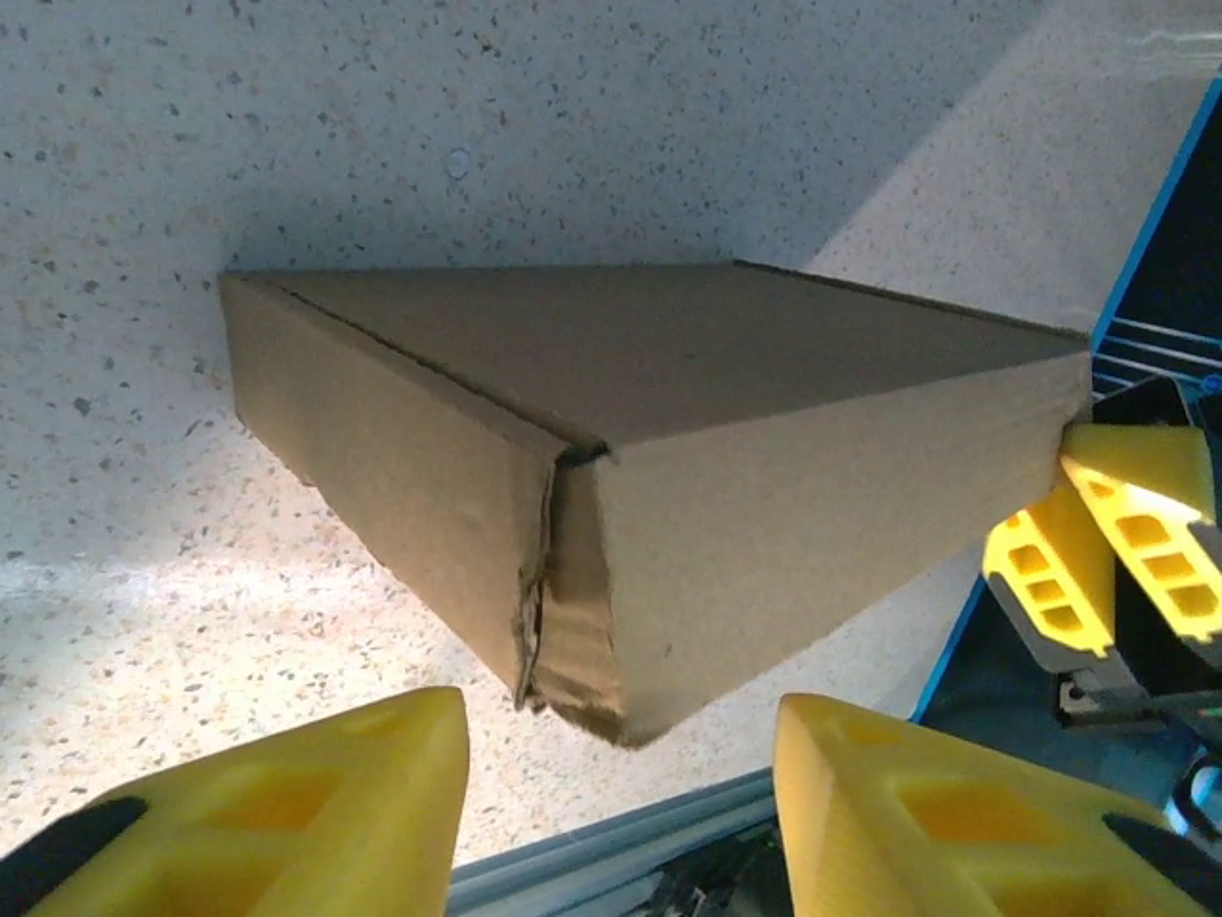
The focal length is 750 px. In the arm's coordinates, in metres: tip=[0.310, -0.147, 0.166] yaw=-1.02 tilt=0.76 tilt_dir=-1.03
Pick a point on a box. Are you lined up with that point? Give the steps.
Box: at (642, 476)
Going straight down, the gripper lands at: (546, 667)
Error right in the image ≈ 0.012 m
Error up in the image ≈ 0.028 m
Image right, in the arm's axes = (cos(yaw), sin(yaw)) = (cos(-1.02), sin(-1.02)) = (0.523, -0.852)
Image up, in the arm's axes = (-sin(yaw), cos(yaw)) = (0.852, 0.523)
Move = error right * image right + error up * image up = 0.012 * (0.523, -0.852) + 0.028 * (0.852, 0.523) = (0.030, 0.004) m
Target = tip + move = (0.310, -0.147) + (0.030, 0.004) = (0.340, -0.143) m
Length of the move = sqrt(0.030^2 + 0.004^2) = 0.030 m
Lined up (within 0.02 m)? 0.030 >= 0.02, so no
